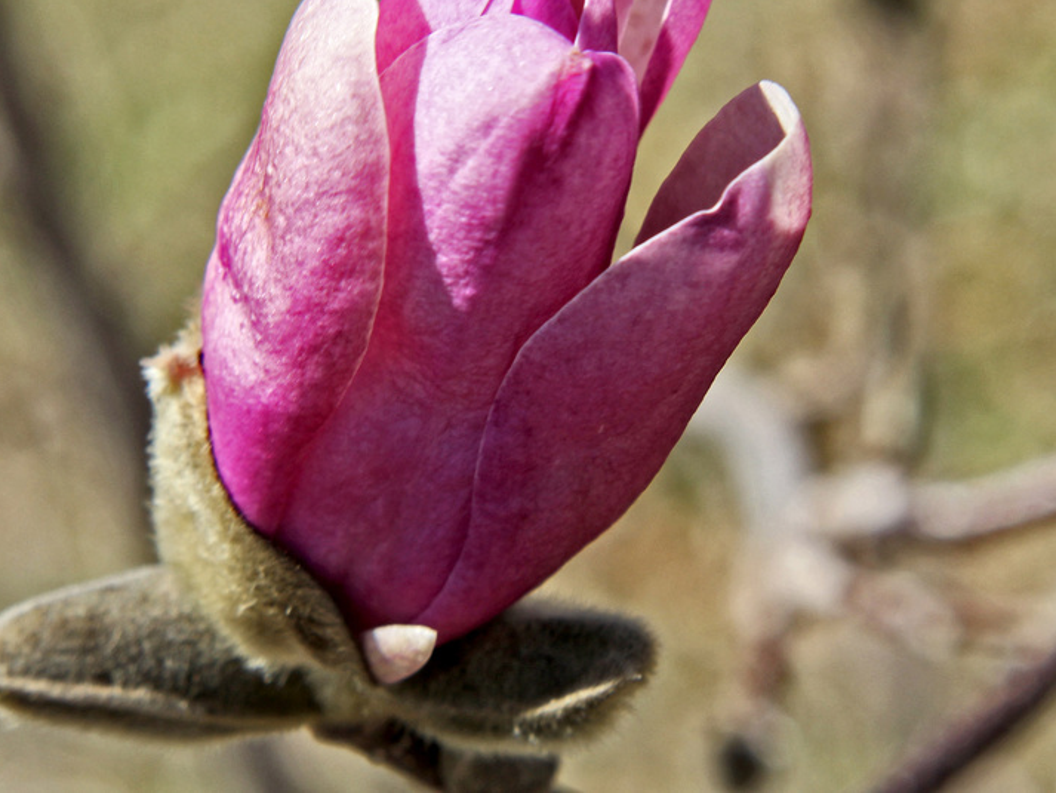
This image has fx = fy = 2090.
camera-to-pink petal at pixel (458, 292) distance - 179 millimetres.
